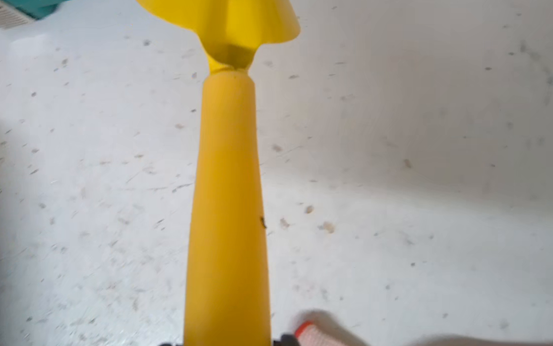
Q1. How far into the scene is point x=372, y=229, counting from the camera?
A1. approx. 0.204 m

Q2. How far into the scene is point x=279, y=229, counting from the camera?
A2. approx. 0.208 m

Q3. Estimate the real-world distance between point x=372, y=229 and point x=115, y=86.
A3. approx. 0.193 m

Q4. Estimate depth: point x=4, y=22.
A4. approx. 0.223 m

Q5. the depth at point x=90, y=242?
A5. approx. 0.218 m

